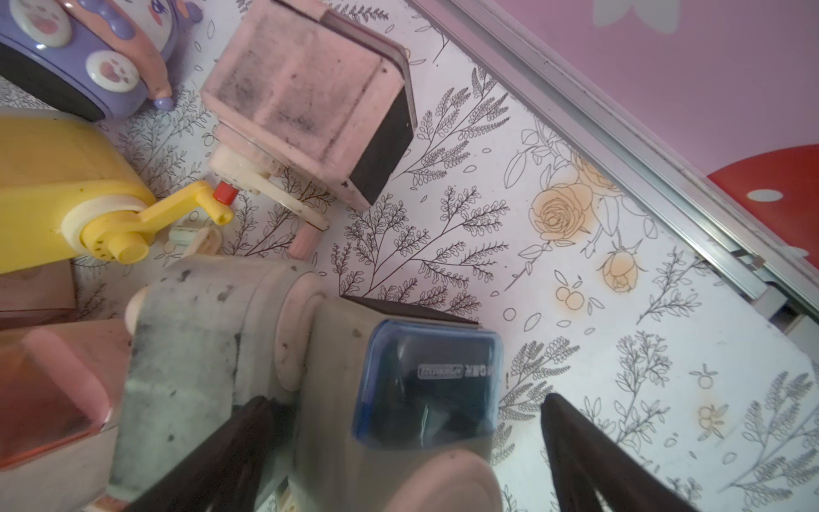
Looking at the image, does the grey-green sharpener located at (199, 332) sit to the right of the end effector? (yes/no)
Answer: no
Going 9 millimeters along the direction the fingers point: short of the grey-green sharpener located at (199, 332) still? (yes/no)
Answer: yes
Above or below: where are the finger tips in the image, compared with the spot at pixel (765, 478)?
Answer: above
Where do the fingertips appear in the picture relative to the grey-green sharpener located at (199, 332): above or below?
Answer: below
